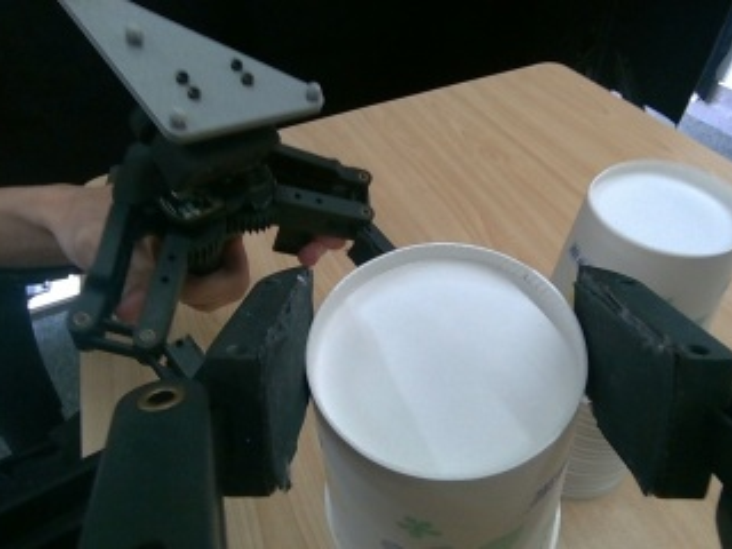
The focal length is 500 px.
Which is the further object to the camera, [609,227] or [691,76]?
[691,76]

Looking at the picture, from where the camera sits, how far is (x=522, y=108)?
1.875ft

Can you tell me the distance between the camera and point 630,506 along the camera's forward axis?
25.9cm

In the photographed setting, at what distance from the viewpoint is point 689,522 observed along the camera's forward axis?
250 mm

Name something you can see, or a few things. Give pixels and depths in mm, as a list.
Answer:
- single upside-down paper cup (442, 401): 79 mm

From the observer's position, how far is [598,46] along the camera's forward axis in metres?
1.480

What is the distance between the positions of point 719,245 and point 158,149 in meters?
0.203

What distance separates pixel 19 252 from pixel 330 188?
18.3 cm

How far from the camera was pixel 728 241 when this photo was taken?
0.156 meters

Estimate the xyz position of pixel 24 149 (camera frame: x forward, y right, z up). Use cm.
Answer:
(116.9, -77.0, 28.2)

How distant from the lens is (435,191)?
0.473m

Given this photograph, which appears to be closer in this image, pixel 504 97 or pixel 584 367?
pixel 584 367

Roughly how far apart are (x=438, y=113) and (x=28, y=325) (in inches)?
18.59

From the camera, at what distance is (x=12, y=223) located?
0.282 meters

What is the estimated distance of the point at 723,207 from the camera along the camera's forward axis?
167 millimetres

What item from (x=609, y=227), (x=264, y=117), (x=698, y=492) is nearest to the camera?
(x=698, y=492)

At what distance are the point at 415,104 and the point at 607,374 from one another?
1.840 ft

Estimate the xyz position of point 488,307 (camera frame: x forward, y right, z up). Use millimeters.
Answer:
(91, 23, -6)
